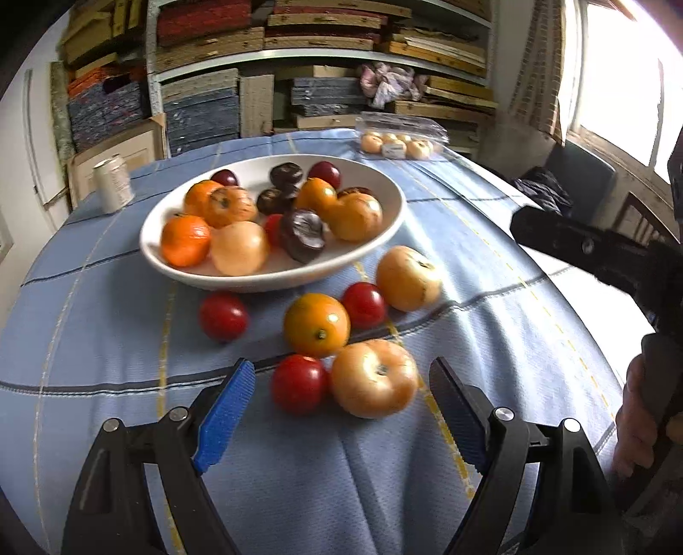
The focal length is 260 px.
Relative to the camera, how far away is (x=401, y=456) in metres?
0.114

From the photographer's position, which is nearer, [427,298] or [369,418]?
[369,418]

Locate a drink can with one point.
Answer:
(113, 183)

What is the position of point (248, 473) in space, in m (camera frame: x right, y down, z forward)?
(-0.048, 0.093, 0.104)

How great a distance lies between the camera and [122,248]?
0.227m

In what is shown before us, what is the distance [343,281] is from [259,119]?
1295 mm

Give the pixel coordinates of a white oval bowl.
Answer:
(384,222)

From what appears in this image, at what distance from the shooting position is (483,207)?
316 mm

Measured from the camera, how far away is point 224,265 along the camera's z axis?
17.2 cm

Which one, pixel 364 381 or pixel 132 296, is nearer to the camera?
pixel 364 381

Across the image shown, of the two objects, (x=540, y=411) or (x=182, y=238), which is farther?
(x=182, y=238)

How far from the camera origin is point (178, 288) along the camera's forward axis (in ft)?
0.623

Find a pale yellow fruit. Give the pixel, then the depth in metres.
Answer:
(375, 378), 0.117 metres

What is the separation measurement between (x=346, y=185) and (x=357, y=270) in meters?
0.141

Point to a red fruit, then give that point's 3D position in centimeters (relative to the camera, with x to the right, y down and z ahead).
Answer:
(299, 384), at (-2.0, 4.4, 11.6)

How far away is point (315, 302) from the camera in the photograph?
14.1 centimetres

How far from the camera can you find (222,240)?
172mm

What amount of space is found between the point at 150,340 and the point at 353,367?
0.493 ft

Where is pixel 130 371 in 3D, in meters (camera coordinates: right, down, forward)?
(-0.149, 0.057, 0.133)

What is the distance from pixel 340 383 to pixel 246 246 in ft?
0.375

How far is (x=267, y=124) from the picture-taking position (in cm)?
111.0
